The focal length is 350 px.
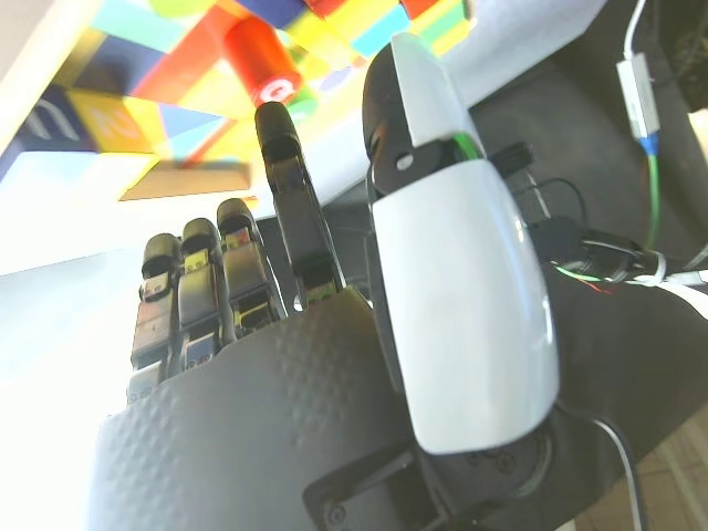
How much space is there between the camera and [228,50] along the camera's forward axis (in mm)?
149

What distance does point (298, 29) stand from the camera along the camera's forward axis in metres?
0.133

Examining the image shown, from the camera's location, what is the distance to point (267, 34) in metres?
0.143
